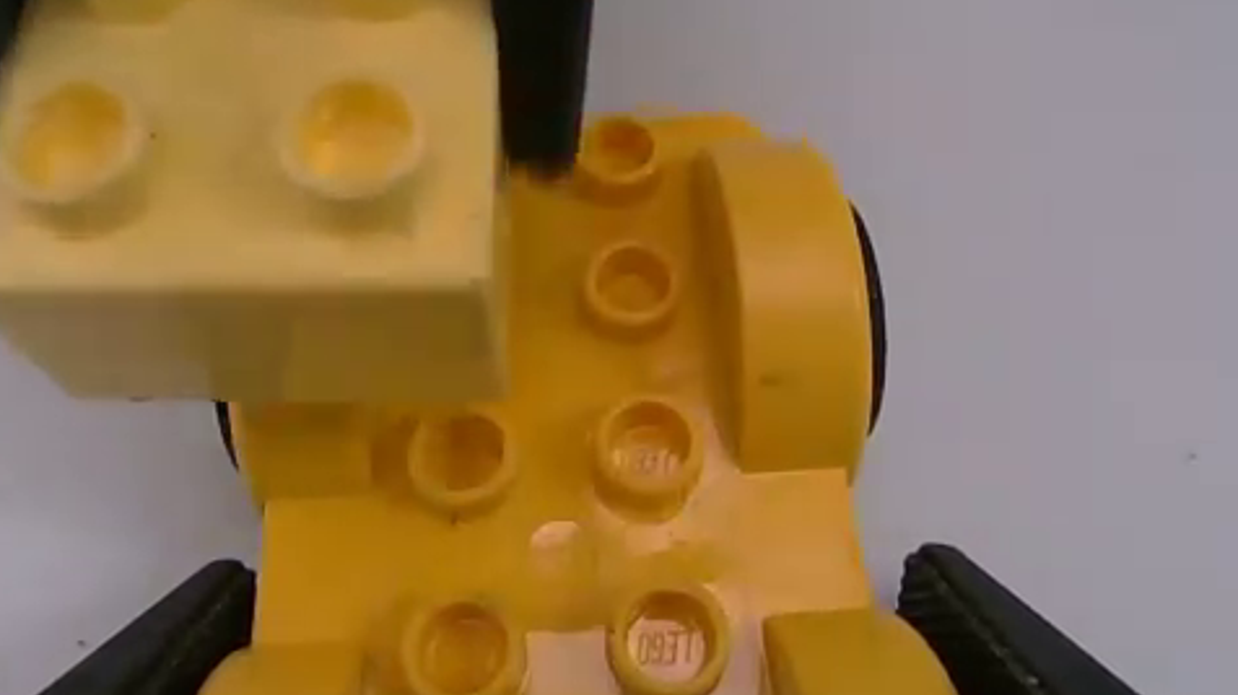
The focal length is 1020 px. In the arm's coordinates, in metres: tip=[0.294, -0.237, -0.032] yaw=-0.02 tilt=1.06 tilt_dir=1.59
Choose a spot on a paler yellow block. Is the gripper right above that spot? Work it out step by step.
Paler yellow block: pixel (237, 172)
Going straight down, the gripper lands at: (580, 613)
Offset right in the picture ≈ -0.017 m
Offset up in the picture ≈ 0.013 m
Picture right, in the arm's axes = (cos(yaw), sin(yaw)) = (cos(-0.02), sin(-0.02)) = (1.000, -0.020)
Picture up, in the arm's axes = (-sin(yaw), cos(yaw)) = (0.020, 1.000)
Move = offset right × picture right + offset up × picture up = -0.017 × (1.000, -0.020) + 0.013 × (0.020, 1.000) = (-0.017, 0.013) m
Goal = tip + move = (0.294, -0.237) + (-0.017, 0.013) = (0.277, -0.224) m
Length of the move = √((-0.017)² + 0.013²) = 0.021 m
Lined up (within 0.02 m)? 0.021 ≥ 0.02, so no
